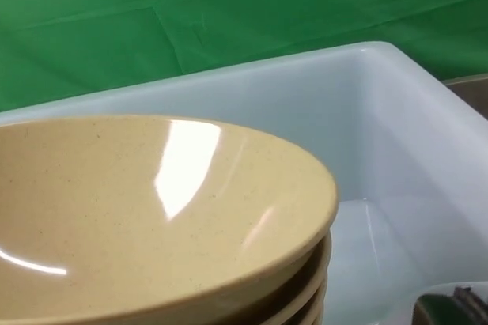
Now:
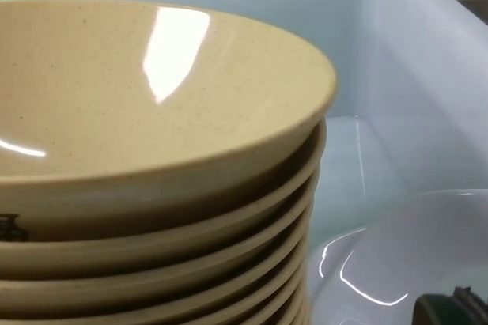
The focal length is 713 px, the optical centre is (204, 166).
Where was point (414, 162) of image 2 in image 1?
[424, 246]
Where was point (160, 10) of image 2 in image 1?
[172, 123]
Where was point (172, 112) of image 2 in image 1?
[185, 220]
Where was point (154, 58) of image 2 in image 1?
[167, 169]
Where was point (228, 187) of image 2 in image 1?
[240, 310]
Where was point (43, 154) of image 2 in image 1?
[64, 272]
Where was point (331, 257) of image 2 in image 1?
out of view
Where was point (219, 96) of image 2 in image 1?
[228, 204]
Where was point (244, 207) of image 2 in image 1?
out of view
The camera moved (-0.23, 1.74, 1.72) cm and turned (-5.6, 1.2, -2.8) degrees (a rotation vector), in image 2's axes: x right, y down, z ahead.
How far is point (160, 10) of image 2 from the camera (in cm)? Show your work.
Same point in image 1: (172, 123)
Lens distortion: small
Corrected for the turn = (172, 123) rotated by (5.6, -1.2, 2.8) degrees = (160, 50)
Shift in y = 50 - 10 = 40 px
Pixels from centre = 50 - 166 = -116 px
Depth = (focal length × move down - pixels from centre × move ahead) / shift = (713 × 1.74 - (-116) × 1.72) / 40 = (1240.62 - (-199.52)) / 40 = 1440.14 / 40 = 36.0 cm
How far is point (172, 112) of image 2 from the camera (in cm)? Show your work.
Same point in image 1: (185, 220)
Lens distortion: small
Corrected for the turn = (185, 220) rotated by (5.6, -1.2, 2.8) degrees = (169, 149)
Shift in y = 149 - 112 = 37 px
Pixels from centre = 149 - 166 = -17 px
Depth = (focal length × move down - pixels from centre × move ahead) / shift = (713 × 1.74 - (-17) × 1.72) / 37 = (1240.62 - (-29.24)) / 37 = 1269.86 / 37 = 34.3 cm
